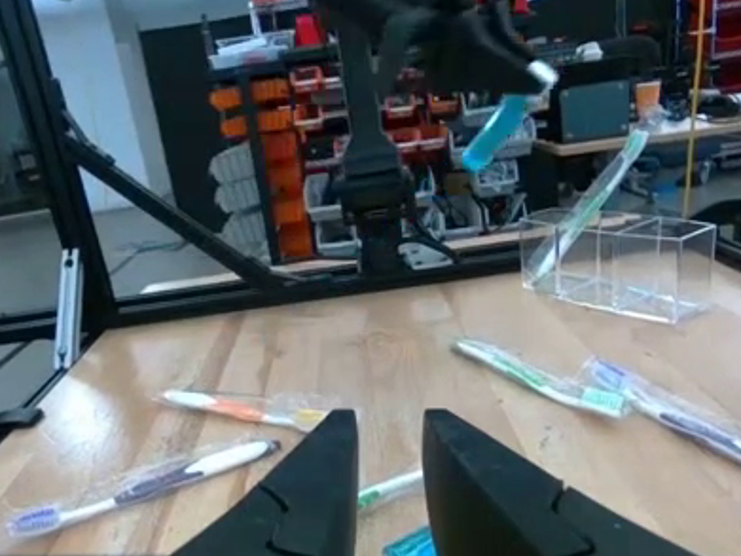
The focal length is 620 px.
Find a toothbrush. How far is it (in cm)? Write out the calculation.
Location: (42, 520)
Opposite edges: (10, 531), (277, 444)
Size in the image = sqrt((277 - 10)**2 + (531 - 444)**2) = 281 px
Real size ~ 18.2 cm
Depth = focal length * real size / size in the image = 620 * 18.2 / 281 = 40.2 cm
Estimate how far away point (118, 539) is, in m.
0.375
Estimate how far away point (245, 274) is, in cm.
75.3
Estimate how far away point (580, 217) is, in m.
0.596
